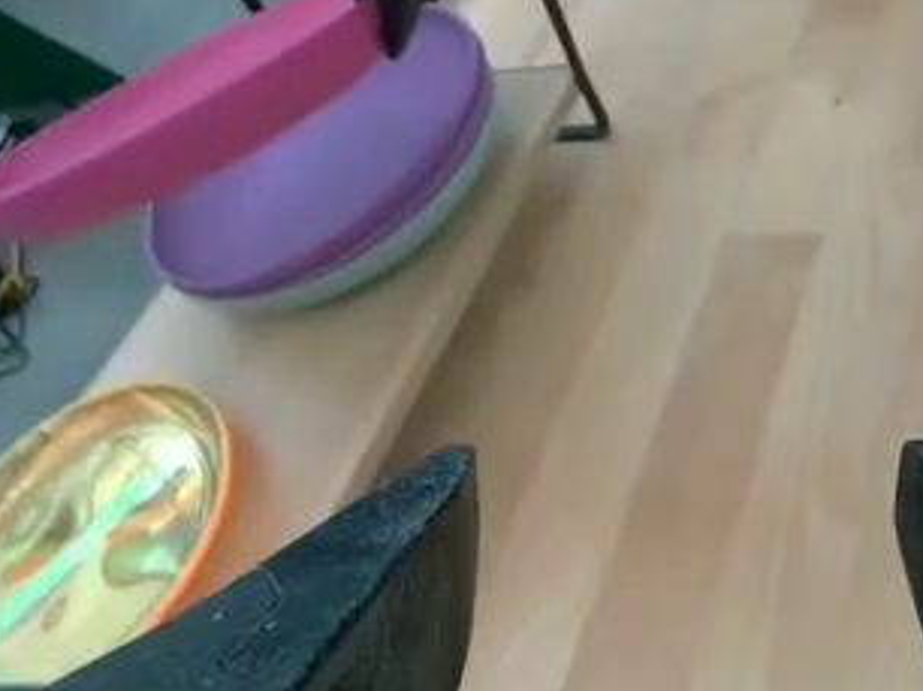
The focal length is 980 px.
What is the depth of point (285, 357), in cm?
45.0
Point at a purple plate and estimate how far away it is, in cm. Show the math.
Position in the image: (282, 215)
Opposite edges: (179, 285), (487, 63)
Size in the image = sqrt((487 - 179)^2 + (285 - 63)^2) = 380 px
Real size: about 17.2 cm
Depth = focal length * real size / size in the image = 980 * 17.2 / 380 = 44.4 cm
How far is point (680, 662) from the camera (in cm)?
34.1
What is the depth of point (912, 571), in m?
0.103
